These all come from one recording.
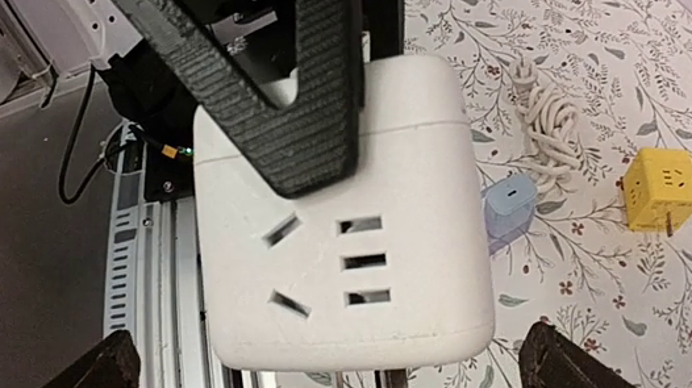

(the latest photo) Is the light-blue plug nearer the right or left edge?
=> right
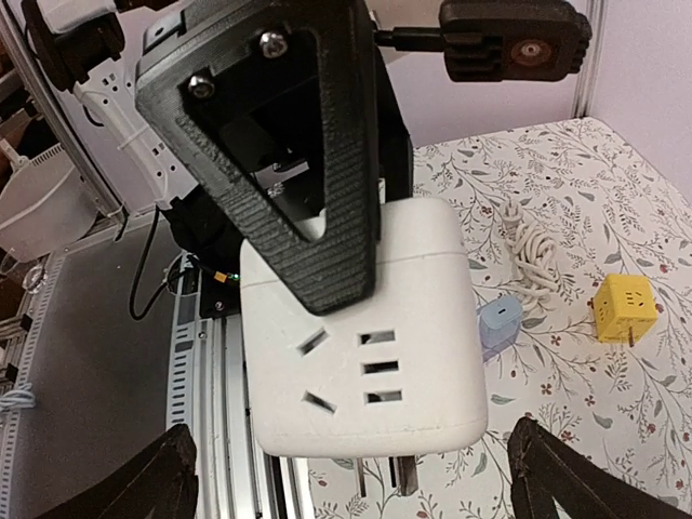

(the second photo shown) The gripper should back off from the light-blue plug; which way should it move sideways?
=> left
